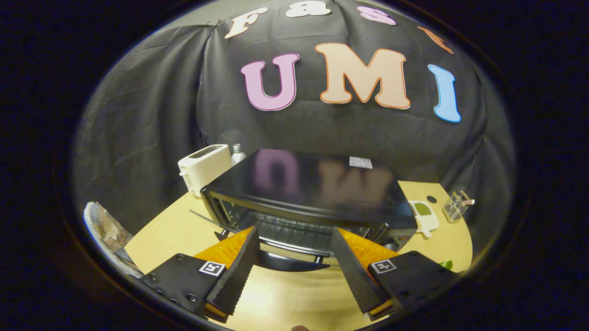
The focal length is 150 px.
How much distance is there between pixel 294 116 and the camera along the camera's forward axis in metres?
0.60

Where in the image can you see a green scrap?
(445, 264)

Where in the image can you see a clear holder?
(455,205)

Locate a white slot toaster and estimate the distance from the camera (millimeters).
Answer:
[205,167], 469 millimeters

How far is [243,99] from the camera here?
619 millimetres

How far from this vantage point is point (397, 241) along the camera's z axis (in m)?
0.16

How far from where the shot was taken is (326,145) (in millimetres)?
628

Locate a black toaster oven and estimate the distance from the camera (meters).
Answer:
(318, 184), 0.238 meters

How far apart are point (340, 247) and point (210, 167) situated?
53.2 cm

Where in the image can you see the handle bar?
(290, 264)

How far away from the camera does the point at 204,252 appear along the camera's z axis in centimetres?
8.1

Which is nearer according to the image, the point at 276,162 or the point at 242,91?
the point at 276,162

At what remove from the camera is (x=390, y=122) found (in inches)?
18.82

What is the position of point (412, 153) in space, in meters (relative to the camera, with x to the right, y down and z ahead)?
(0.481, -0.089, 0.502)

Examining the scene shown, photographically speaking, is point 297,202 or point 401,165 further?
point 401,165

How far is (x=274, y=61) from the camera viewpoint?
0.47 meters

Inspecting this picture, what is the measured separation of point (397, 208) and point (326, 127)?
1.607ft

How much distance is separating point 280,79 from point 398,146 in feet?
1.91

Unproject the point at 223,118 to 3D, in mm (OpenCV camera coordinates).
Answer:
(-403, -328, 702)

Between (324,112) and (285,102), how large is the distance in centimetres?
17.5

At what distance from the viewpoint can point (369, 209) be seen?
179 mm

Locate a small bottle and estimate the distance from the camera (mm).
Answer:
[238, 154], 487 mm

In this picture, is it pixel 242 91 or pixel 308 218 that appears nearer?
pixel 308 218
